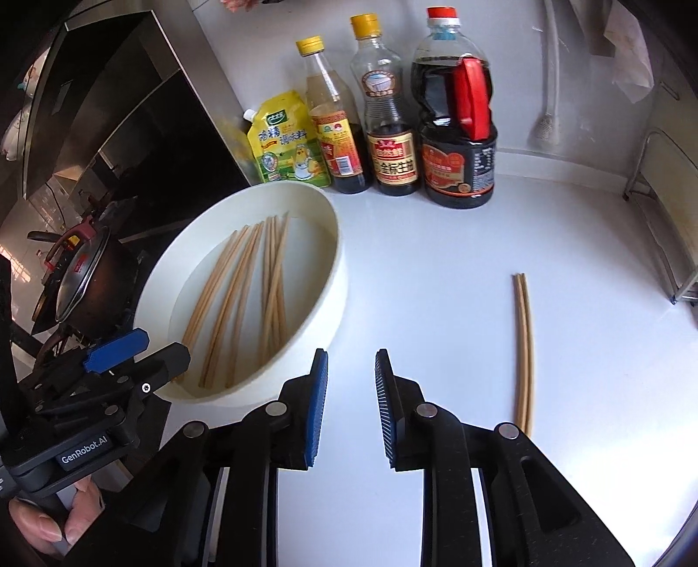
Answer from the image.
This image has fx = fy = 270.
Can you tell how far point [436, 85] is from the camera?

0.201 metres

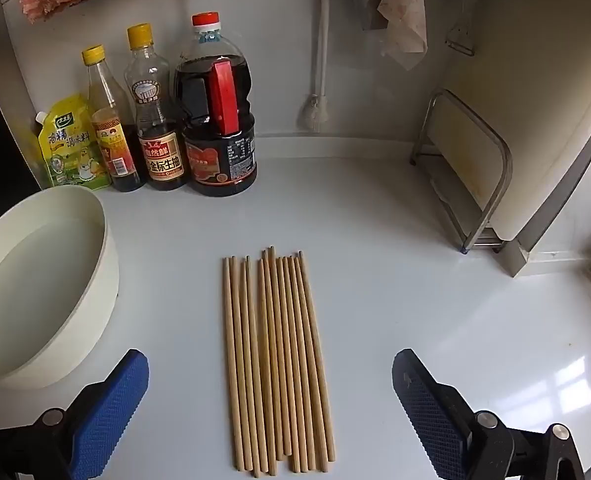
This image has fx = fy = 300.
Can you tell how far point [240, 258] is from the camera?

0.357 metres

